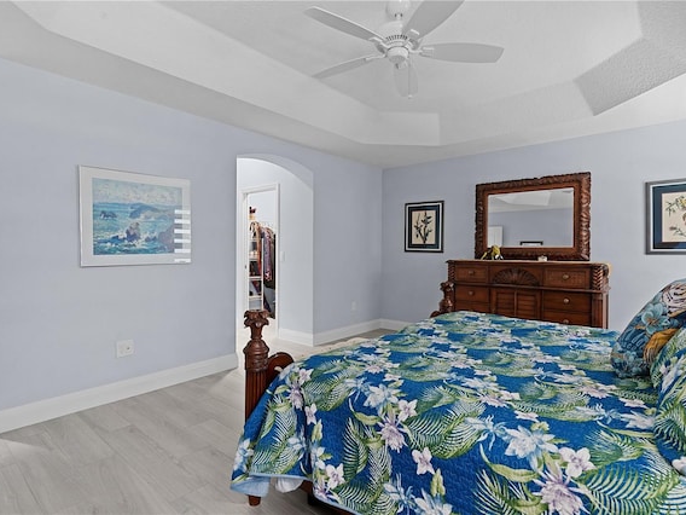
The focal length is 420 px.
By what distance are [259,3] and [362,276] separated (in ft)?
12.5

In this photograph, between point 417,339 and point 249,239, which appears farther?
point 249,239

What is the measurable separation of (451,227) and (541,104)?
6.10 ft

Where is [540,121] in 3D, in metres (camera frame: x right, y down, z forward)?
(1.89, -1.30, 3.97)

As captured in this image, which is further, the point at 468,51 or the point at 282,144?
the point at 282,144

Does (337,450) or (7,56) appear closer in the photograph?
(337,450)

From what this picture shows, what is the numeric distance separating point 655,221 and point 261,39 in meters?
3.83

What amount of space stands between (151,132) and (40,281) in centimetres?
141

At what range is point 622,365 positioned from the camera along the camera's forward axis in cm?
168

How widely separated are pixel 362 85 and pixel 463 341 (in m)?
2.57

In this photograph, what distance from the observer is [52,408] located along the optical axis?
9.65ft

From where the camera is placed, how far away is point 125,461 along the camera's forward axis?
7.68 ft

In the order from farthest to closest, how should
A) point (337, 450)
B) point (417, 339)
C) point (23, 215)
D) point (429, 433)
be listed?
point (23, 215) > point (417, 339) > point (337, 450) > point (429, 433)

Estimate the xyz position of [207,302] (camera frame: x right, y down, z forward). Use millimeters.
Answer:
(-1261, 421, 3910)

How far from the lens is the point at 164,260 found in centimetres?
355

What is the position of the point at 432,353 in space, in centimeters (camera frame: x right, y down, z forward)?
(44, 47, 203)

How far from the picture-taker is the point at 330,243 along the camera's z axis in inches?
208

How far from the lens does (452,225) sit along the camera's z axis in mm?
5320

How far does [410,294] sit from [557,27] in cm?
363

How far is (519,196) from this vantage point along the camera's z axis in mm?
4738

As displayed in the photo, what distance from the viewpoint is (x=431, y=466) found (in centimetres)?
132

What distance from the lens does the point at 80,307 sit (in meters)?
3.09

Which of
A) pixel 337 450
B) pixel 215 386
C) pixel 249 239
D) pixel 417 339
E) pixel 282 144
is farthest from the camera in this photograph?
pixel 249 239
